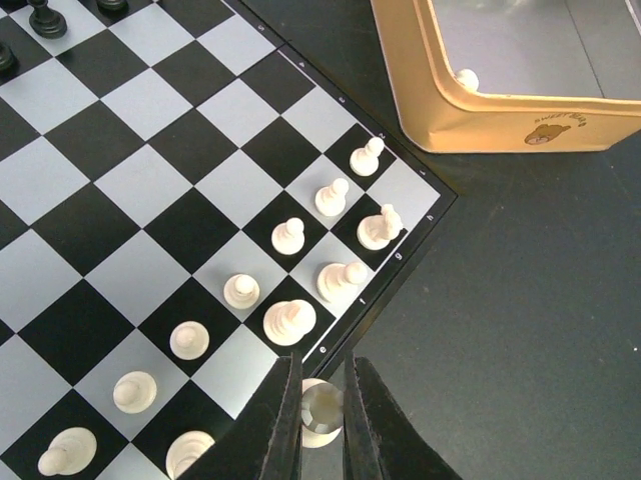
Q1. Estimate, in the real 3D scene, the distance from point (552, 60) to point (367, 63). Answer in centimeters. No need to be exact. Spell it out.
A1. Sixteen centimetres.

Q2. Estimate the distance that separates point (535, 343) and point (478, 359). Answer in centimeters. No need to be exact. Spell it out.
A2. Four centimetres.

Q3. Can you see whether point (552, 60) or point (471, 353) is farther from the camera?
A3. Point (552, 60).

Q4. Is point (579, 251) at a shallower depth than point (478, 359)? (yes/no)
A4. No.

Q5. distance camera point (367, 63)
Answer in centimeters. No need to be exact. Spell it out.
A5. Twenty-six centimetres.

Q6. Point (535, 343) or point (214, 390): which one is nearer the camera?
A6. Point (214, 390).

Q7. Measure the straight-line distance from point (471, 353) to point (214, 390). Answer in centimeters. No need to be exact. Spell it out.
A7. Fourteen centimetres.

